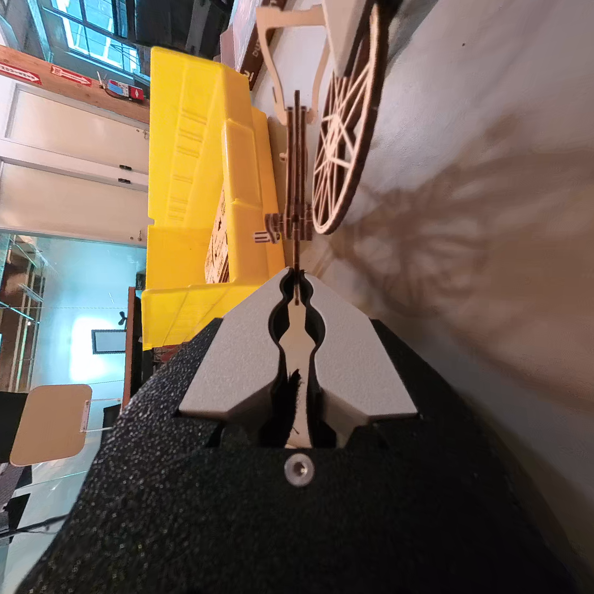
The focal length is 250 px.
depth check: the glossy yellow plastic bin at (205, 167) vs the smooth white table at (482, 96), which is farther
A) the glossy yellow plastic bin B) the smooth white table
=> A)
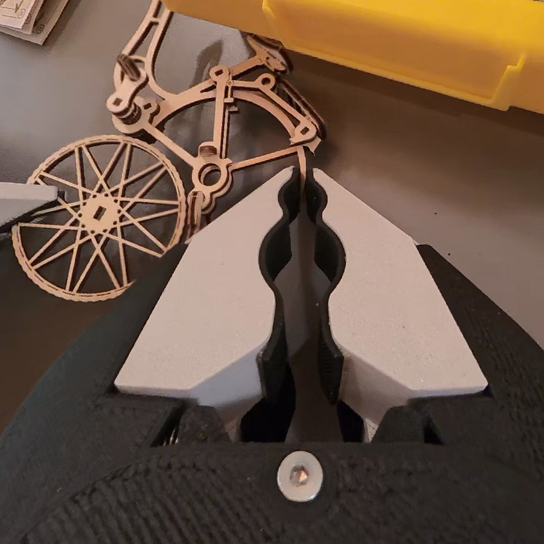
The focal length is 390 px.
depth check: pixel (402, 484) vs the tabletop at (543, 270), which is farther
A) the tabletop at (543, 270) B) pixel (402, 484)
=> A)
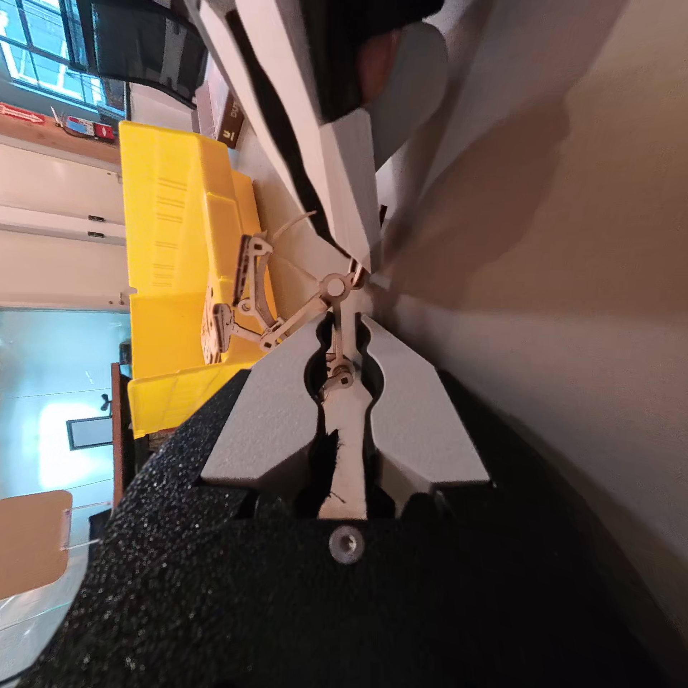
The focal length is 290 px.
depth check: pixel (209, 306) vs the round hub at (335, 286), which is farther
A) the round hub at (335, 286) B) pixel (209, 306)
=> B)
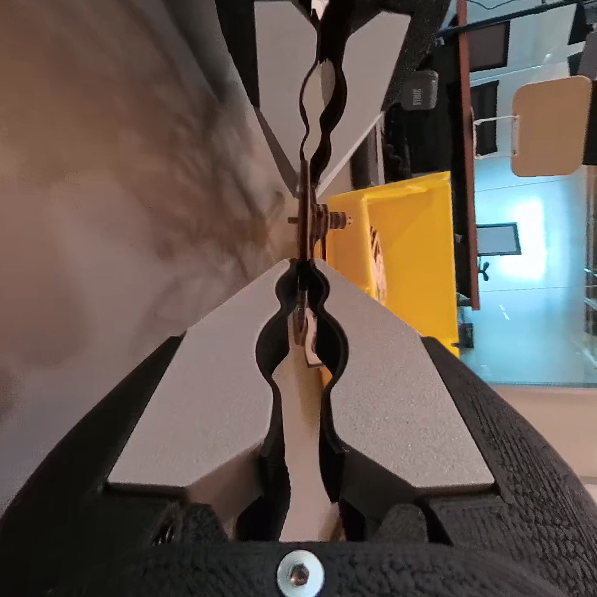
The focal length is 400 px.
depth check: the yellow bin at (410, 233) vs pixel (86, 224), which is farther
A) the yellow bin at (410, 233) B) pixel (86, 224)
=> A)
